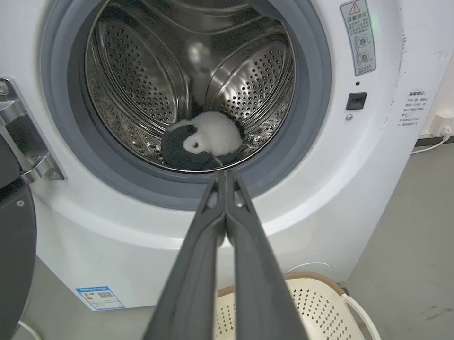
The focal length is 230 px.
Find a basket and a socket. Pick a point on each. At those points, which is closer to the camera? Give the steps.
Basket: pixel (322, 301), depth ~ 45.2 cm
Socket: pixel (447, 118), depth ~ 90.0 cm
Compare the depths: 45.2 < 90.0
Closer to the camera: basket
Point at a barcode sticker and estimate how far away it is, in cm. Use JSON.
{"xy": [100, 296], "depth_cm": 48.7}
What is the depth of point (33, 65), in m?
0.239
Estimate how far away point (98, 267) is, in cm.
42.0
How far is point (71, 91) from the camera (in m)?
0.263
